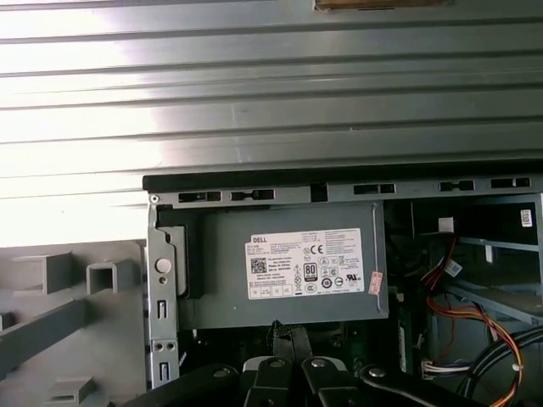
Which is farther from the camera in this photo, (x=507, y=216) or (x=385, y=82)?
(x=385, y=82)

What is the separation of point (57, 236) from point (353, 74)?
0.39 meters

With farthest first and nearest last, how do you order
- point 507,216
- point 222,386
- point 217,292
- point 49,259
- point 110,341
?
point 110,341, point 49,259, point 507,216, point 217,292, point 222,386

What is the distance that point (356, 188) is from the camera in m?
0.22

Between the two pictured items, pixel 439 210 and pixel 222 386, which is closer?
pixel 222 386

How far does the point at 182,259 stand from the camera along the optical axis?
20.8cm

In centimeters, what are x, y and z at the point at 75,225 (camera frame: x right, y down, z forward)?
(-22.2, 2.0, 37.7)

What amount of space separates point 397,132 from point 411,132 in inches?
0.63

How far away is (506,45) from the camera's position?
0.40 metres

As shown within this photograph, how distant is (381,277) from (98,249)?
0.999ft

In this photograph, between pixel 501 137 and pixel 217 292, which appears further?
pixel 501 137

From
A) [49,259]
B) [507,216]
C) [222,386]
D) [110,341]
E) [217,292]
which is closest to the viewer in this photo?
[222,386]

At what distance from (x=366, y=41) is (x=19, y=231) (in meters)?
0.46

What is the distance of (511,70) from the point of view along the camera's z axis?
39.4cm

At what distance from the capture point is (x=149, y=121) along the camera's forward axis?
383mm

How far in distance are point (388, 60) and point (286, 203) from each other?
0.908ft

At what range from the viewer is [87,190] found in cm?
37.9

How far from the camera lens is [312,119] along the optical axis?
1.270ft

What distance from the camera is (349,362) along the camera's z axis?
0.36 metres

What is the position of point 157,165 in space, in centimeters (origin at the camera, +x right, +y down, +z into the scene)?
(-13.0, -4.8, 38.2)

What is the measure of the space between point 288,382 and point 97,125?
0.38m

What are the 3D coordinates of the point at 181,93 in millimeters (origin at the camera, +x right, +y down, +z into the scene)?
(-103, -131, 385)

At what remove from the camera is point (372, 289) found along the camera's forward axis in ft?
0.73
